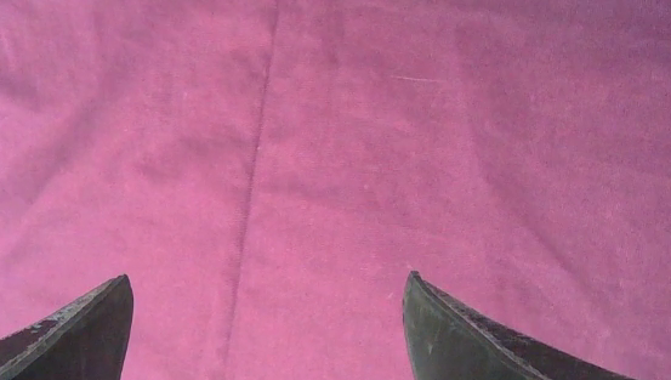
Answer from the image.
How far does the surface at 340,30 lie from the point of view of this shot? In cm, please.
Around 25.5 cm.
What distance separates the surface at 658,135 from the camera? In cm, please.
Around 22.5 cm.
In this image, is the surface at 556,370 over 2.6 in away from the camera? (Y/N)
Y.
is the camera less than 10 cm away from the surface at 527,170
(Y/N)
N.
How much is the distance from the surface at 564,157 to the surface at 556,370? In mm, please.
Around 169 mm.
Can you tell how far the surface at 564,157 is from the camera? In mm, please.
Around 237 mm.
